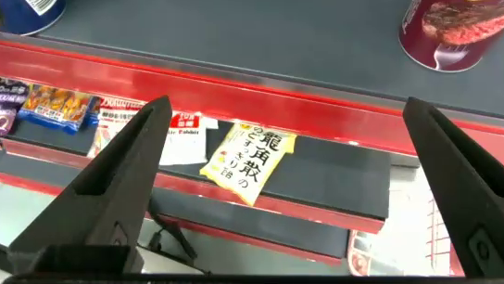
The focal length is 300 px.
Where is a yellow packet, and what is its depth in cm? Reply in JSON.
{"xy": [249, 159], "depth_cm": 61.9}
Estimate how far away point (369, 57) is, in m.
0.237
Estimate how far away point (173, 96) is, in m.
0.255
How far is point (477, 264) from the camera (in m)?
0.077
